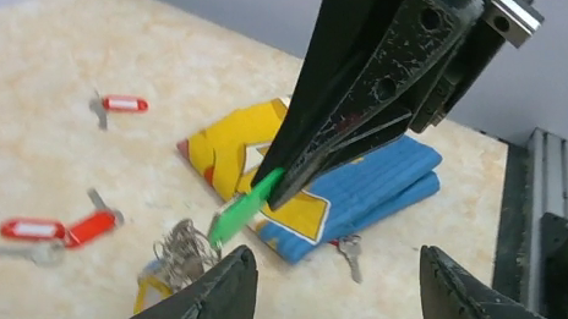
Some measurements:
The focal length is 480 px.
Would advancing the gripper 0.5 m along its pointing direction carry the fingertips beyond the point level with the cloth at (x=391, y=179)?
Answer: Yes
Which side of the frame should the green tag be slid toward to align with the gripper?
Answer: right
Looking at this image, is the green tag placed to the right or the left of the bare silver key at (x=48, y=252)?
Answer: right
The bare silver key stays where it is. Does the cloth at (x=391, y=179) need to be moved left or right to reach it?
Answer: left
Ignoring horizontal offset, is the cloth at (x=391, y=179) down or up from the bare silver key in the frame?
Answer: up
